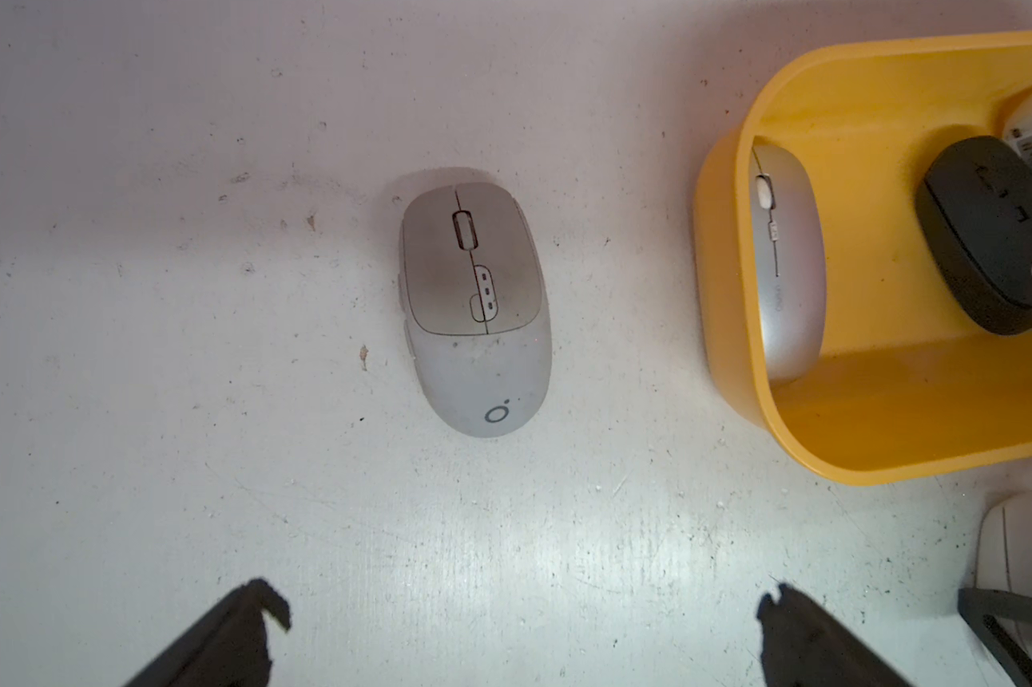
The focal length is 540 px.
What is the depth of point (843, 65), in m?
0.216
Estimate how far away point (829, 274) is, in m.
0.283
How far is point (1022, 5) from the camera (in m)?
0.289
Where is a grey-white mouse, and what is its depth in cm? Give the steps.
Location: (472, 278)
Endpoints: (454, 185), (497, 434)
Apparent size = √((497 - 454)² + (434 - 185)²) = 253 px
Actual size ≈ 10.7 cm
Depth = focal length × actual size / apparent size = 540 × 10.7 / 253 = 22.8 cm
